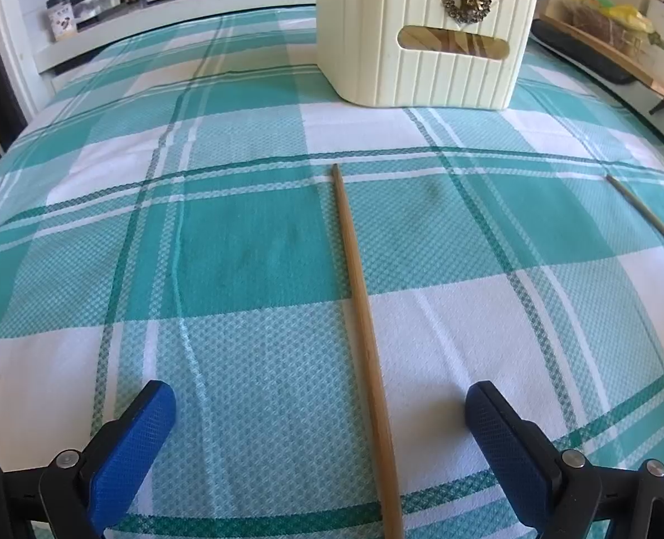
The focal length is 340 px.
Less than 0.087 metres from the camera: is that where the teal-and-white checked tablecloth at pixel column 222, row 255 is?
no
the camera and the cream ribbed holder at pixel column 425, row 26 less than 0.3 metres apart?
yes
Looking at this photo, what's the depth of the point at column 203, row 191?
0.172 metres
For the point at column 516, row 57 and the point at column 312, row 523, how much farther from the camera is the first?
0.128 metres
